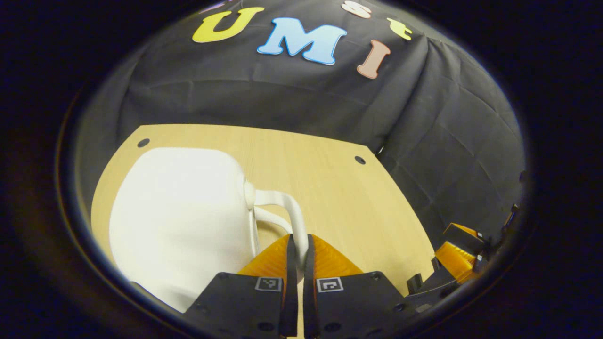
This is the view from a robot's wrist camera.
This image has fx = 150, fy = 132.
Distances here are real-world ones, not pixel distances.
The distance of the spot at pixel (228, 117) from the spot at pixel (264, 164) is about forty-nine centimetres.
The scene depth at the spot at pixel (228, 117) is seventy-one centimetres.
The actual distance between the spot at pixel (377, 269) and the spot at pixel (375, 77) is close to one hundred centimetres.
